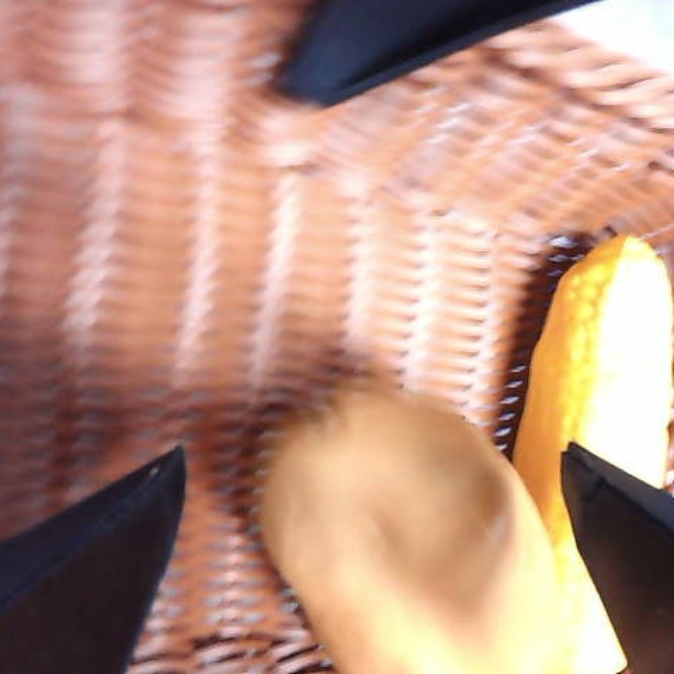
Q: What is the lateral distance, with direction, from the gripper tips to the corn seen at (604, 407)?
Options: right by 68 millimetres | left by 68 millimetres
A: right by 68 millimetres
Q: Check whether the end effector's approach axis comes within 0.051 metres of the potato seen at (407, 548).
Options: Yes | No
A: Yes
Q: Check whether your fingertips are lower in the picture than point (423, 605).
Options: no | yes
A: no
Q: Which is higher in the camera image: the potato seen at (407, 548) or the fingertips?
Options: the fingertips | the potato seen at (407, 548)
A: the fingertips
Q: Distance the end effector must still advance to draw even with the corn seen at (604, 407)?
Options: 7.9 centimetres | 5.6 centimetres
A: 5.6 centimetres
